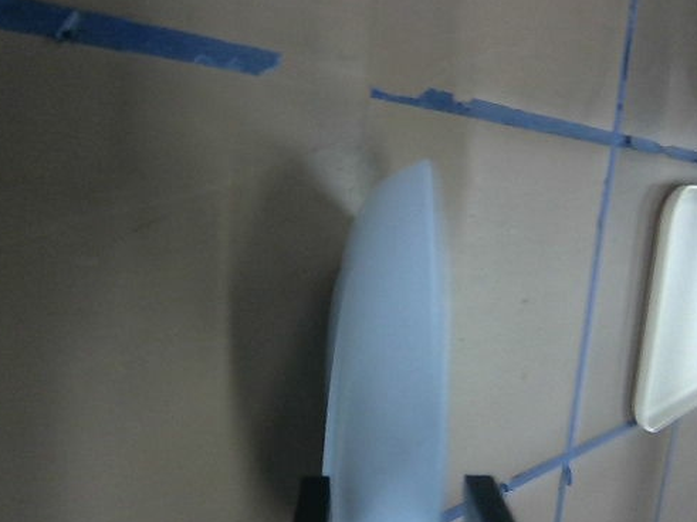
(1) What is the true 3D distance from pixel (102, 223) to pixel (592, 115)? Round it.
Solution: Approx. 0.34 m
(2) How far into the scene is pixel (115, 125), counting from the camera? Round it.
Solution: Approx. 0.21 m
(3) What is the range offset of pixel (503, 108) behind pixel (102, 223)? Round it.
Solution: Approx. 0.15 m
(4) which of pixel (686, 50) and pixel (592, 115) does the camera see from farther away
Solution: Pixel (686, 50)
